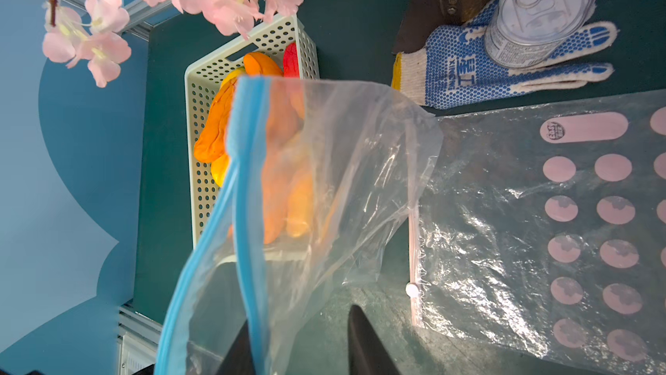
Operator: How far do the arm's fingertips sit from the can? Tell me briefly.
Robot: 34cm.
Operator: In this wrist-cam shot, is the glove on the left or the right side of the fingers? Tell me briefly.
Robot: Right.
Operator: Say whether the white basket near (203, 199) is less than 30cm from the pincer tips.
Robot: no
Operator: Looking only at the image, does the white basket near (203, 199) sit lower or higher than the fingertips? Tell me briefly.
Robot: In the image, the white basket near (203, 199) appears higher than the fingertips.
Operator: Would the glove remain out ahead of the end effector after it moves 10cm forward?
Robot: yes
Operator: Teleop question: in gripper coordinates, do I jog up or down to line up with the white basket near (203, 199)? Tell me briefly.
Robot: Move the gripper down.
